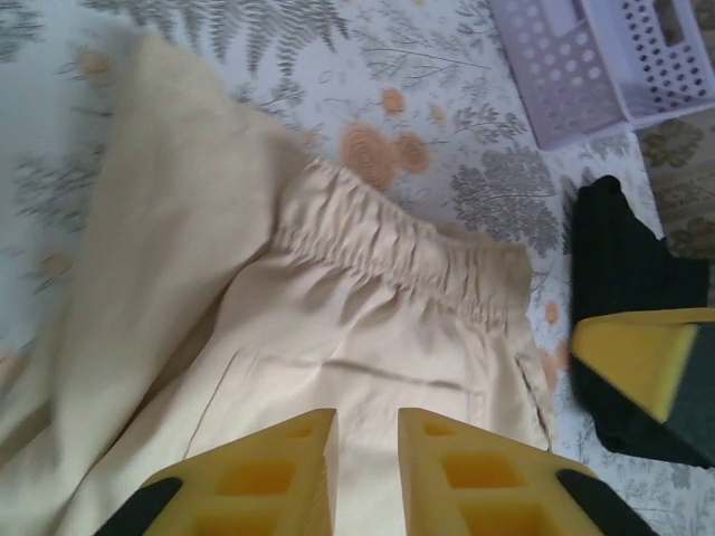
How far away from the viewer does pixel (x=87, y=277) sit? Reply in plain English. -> Pixel (x=87, y=277) sits about 15.6 cm away.
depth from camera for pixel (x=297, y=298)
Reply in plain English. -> Approximately 16.6 cm.
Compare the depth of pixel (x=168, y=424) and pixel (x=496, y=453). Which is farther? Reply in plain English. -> Looks like pixel (x=168, y=424).
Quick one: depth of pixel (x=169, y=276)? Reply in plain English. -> That's 15.7 cm.
